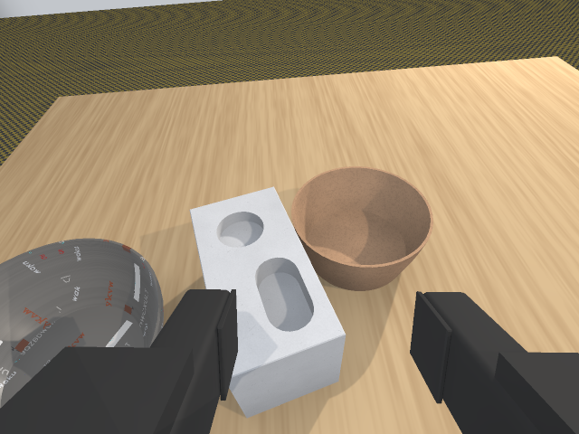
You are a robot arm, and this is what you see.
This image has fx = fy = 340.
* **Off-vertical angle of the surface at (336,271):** 12 degrees
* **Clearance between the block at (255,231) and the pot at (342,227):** 6 millimeters
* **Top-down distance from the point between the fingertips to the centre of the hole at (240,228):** 108 millimeters
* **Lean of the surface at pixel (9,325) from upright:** 36 degrees
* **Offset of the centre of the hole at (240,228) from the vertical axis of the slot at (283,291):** 54 millimeters
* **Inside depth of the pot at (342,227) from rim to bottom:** 42 millimeters
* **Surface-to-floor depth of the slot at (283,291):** 16 millimeters
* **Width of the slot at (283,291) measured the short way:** 25 millimeters
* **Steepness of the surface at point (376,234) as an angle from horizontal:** 0 degrees
